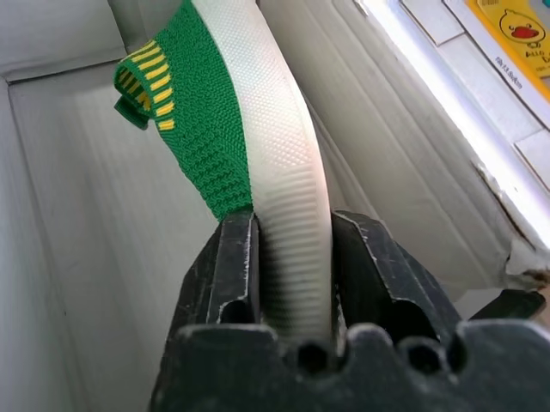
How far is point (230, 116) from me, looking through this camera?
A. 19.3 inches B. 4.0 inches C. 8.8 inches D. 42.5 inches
B.
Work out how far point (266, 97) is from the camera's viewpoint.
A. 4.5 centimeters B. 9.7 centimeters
B.
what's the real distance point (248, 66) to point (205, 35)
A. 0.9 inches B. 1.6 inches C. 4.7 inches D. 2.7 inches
A.
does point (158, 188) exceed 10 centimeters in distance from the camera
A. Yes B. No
A.
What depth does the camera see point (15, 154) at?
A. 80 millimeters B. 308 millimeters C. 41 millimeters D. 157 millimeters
D.
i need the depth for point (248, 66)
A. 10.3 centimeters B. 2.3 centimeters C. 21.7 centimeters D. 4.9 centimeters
A.
